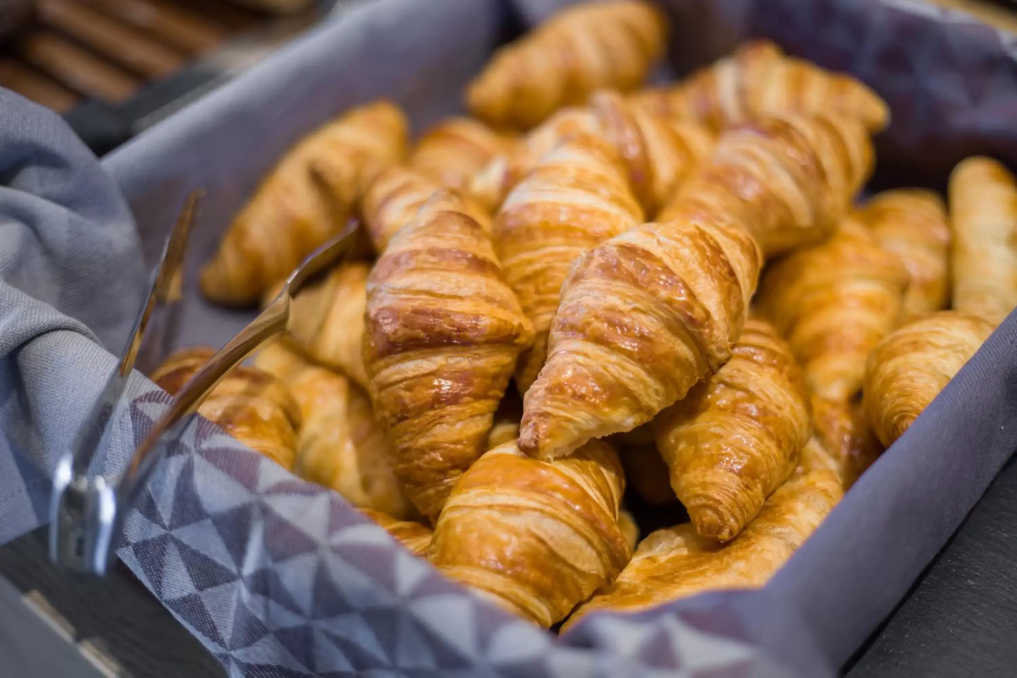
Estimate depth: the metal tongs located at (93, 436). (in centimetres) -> about 50.1 centimetres
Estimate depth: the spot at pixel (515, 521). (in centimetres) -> about 49.4 centimetres
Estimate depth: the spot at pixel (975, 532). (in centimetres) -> about 56.8 centimetres
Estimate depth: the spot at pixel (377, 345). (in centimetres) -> about 54.7 centimetres
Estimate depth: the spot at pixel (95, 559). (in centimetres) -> about 46.5 centimetres
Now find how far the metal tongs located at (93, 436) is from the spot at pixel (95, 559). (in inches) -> about 2.2 inches
